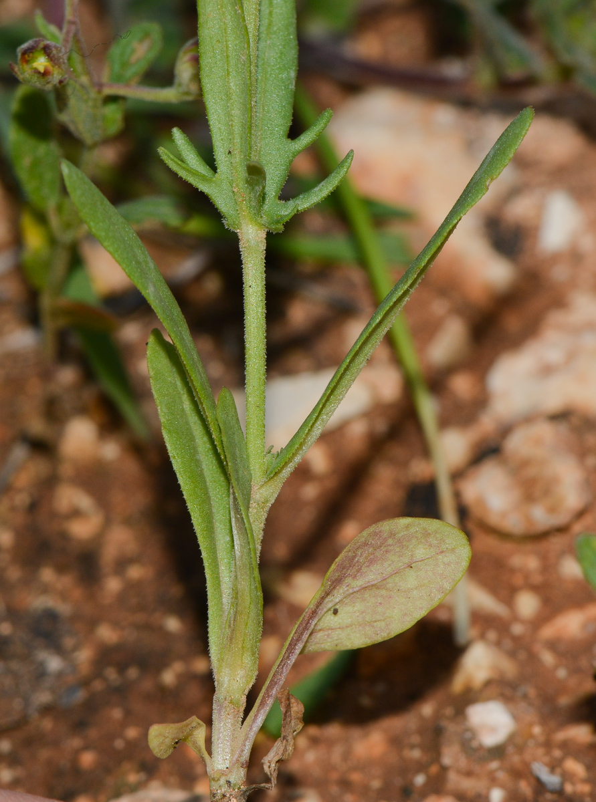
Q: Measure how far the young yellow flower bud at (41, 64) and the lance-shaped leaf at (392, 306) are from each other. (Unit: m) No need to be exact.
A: 0.04 m
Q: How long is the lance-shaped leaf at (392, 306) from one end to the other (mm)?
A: 40 mm
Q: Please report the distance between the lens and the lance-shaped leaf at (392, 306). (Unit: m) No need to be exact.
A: 0.10 m
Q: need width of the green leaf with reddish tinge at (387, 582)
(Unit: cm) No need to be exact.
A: 1 cm
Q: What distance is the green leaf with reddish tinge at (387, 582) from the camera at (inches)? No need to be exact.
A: 4 in
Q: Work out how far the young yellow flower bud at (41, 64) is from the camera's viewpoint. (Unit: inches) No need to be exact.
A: 5 in
